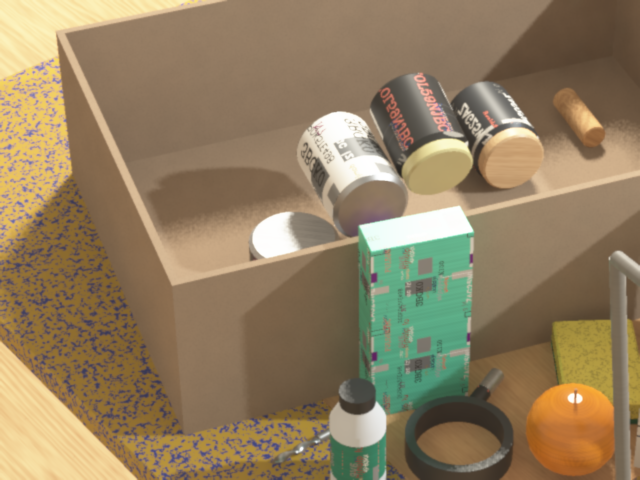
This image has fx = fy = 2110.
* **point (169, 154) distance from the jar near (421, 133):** 0.33m
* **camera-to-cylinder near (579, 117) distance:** 2.13m
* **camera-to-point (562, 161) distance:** 2.11m
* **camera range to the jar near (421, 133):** 1.91m
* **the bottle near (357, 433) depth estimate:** 1.71m
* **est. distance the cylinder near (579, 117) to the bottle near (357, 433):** 0.55m
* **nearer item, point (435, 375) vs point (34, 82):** point (435, 375)
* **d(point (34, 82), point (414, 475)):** 0.70m
